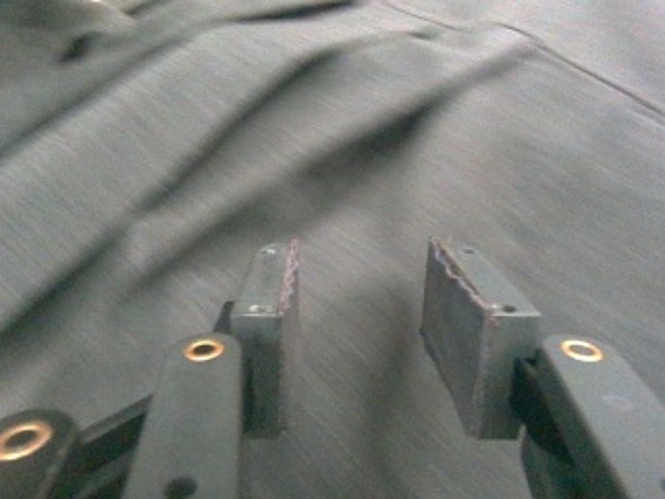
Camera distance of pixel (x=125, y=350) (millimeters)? Close to 159 millimeters.
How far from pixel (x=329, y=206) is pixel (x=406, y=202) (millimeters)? Estimated: 33 millimeters.
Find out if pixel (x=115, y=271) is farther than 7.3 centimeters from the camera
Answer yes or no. Yes
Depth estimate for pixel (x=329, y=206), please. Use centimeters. It's about 19.3 centimeters away.
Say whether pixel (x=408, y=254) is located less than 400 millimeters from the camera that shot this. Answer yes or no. Yes
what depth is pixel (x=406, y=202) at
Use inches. Roughly 7.6 inches.
